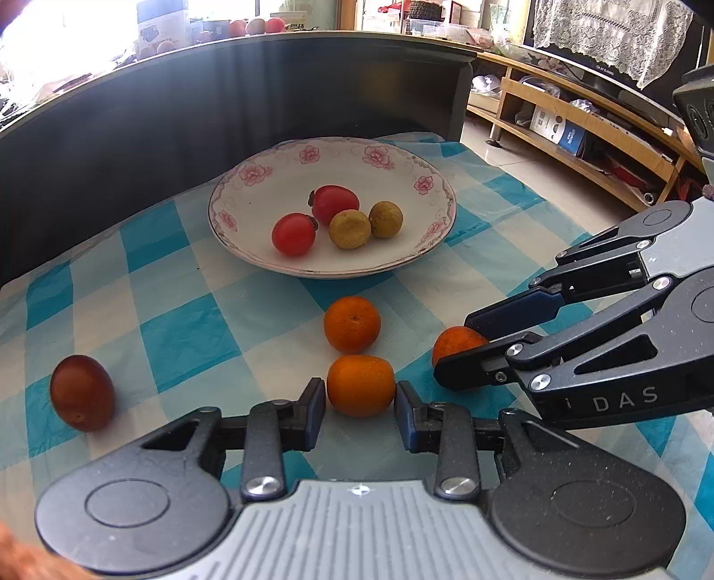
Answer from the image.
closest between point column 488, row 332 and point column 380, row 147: Point column 488, row 332
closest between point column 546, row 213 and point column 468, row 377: Point column 468, row 377
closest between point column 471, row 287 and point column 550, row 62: Point column 471, row 287
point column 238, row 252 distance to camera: 17.7 cm
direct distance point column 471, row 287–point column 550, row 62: 149.2 cm
